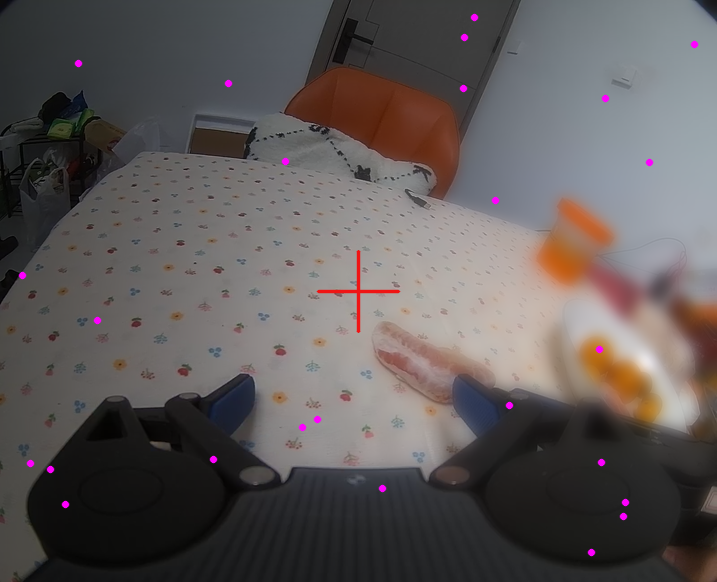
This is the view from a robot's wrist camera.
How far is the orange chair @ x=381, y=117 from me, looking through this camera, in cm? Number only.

82.2

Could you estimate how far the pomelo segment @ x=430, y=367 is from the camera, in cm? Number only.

18.9

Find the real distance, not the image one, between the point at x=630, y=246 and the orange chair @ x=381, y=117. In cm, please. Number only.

85.4

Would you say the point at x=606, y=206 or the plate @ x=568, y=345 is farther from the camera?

point at x=606, y=206

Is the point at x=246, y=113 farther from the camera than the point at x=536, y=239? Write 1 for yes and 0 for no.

1

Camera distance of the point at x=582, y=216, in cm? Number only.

36.9

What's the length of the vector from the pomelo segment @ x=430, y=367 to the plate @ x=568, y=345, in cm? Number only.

13.4

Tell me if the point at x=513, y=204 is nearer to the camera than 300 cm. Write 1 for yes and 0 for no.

1

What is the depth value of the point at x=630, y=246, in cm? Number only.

76.5

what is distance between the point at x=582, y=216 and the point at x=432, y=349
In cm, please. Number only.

34.2

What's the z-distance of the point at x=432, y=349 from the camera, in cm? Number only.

20.4

